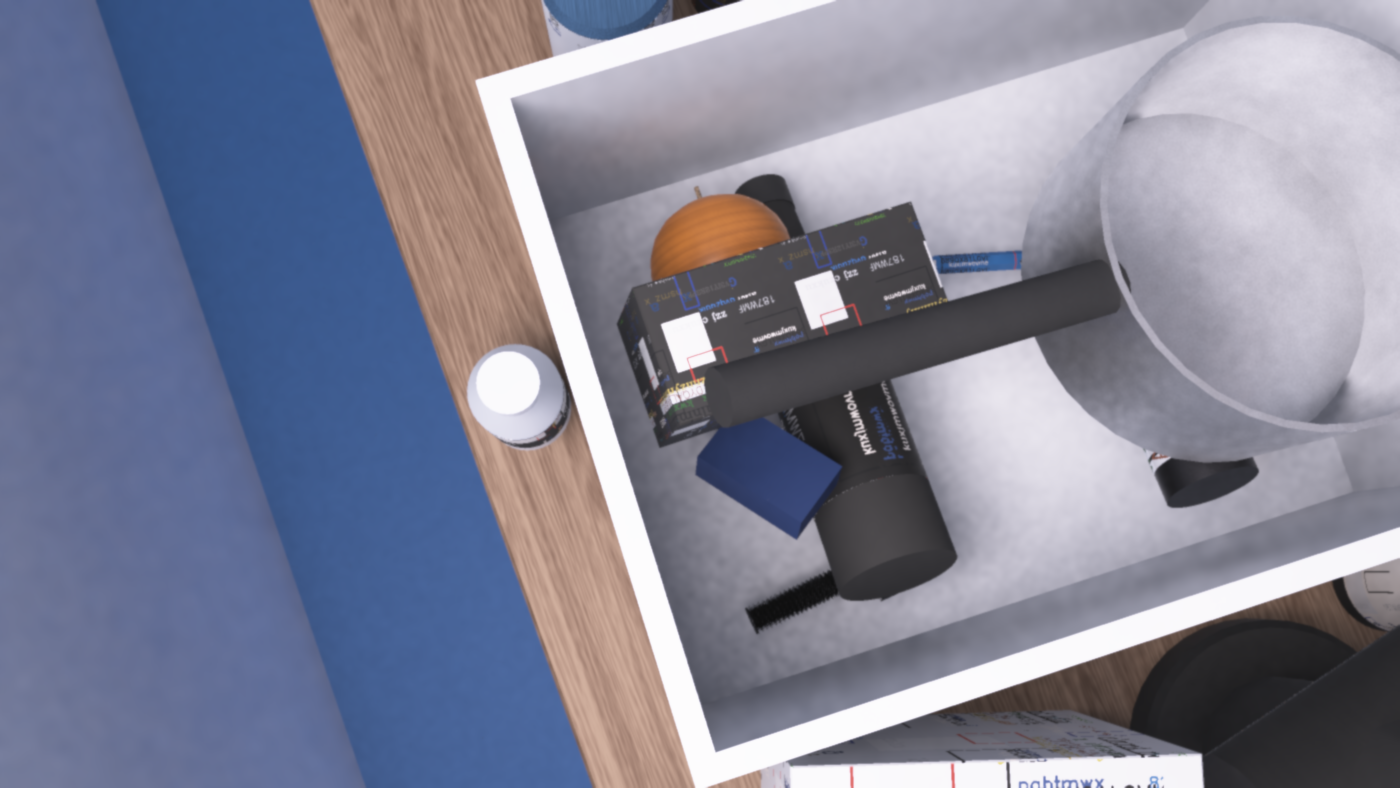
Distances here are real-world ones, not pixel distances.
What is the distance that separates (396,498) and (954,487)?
3.227 ft

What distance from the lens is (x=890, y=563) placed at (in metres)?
0.704

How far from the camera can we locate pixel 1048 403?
32.56 inches

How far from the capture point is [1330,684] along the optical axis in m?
0.660

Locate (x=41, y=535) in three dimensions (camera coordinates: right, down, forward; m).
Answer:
(-0.446, 0.096, 1.015)

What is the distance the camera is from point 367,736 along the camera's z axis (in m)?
1.645

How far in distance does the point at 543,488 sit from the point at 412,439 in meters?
0.899

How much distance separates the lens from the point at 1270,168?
690 mm

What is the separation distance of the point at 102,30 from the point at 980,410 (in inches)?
51.02

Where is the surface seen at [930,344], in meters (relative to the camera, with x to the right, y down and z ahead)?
(0.083, -0.018, 0.539)

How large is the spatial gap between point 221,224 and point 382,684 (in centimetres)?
55.3

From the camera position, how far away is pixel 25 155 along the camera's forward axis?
1.278m

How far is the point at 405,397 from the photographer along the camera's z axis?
1.690 m

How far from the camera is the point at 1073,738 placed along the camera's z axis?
67.7cm

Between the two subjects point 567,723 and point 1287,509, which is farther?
point 567,723

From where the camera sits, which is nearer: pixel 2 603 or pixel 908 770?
pixel 908 770

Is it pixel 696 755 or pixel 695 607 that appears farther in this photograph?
pixel 695 607
